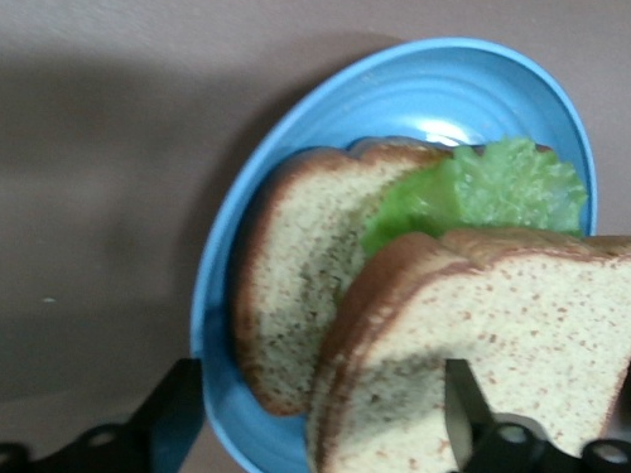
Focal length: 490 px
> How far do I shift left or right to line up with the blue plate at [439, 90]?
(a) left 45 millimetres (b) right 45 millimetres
b
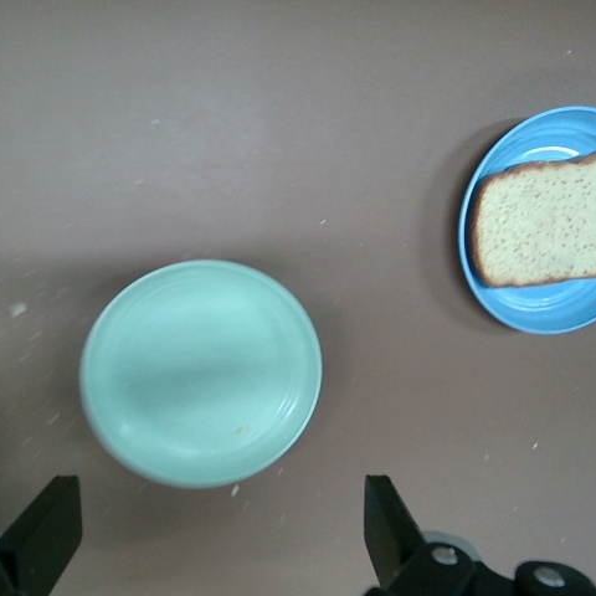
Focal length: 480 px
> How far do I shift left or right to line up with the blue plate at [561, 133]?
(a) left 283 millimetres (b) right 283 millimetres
b
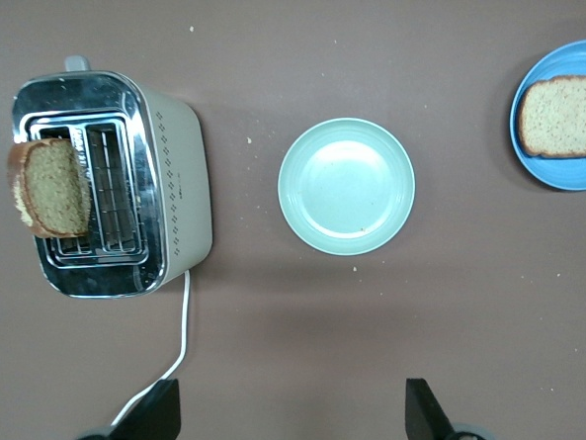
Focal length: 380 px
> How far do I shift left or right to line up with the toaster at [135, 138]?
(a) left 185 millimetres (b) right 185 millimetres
a
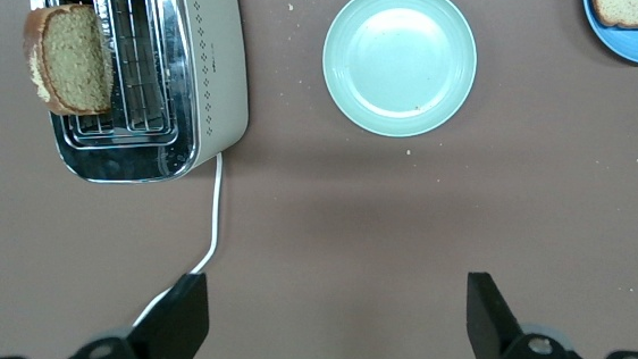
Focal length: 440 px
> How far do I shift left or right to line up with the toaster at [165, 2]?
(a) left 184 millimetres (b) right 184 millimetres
a
